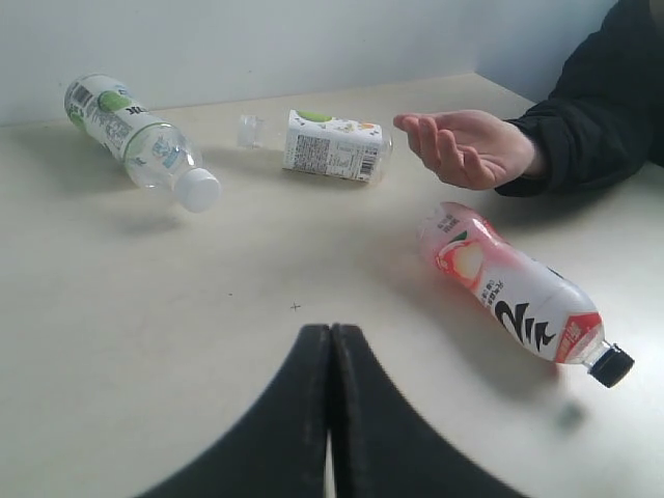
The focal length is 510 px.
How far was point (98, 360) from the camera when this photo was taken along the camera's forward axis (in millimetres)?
359

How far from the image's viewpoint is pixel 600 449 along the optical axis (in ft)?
1.230

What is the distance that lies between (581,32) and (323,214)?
995mm

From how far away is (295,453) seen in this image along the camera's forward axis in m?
0.068

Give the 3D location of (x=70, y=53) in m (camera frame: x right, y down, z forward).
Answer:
(-0.290, -0.193, 0.577)

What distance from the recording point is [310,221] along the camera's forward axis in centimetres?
53.5

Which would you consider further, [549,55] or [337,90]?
[549,55]

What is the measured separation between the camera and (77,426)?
319 millimetres

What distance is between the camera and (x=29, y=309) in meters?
0.383

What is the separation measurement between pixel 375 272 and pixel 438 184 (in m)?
0.212

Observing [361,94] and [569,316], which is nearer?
[569,316]

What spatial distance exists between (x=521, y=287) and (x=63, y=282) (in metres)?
0.369

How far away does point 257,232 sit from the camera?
1.657 ft

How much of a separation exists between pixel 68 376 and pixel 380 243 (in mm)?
302

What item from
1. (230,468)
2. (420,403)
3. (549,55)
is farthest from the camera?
(549,55)

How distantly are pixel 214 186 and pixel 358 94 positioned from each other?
17.29 inches

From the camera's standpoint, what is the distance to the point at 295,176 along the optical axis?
1.976ft

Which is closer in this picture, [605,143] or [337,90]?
[605,143]

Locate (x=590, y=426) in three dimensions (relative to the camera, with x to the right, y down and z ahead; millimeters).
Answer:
(197, 152, 390)

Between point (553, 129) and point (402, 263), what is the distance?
21.9 cm

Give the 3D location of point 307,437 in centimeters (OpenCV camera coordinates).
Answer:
(-0.3, 3.0, 7.2)

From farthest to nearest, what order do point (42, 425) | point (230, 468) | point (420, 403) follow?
point (420, 403)
point (42, 425)
point (230, 468)

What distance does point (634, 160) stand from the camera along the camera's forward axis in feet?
2.181
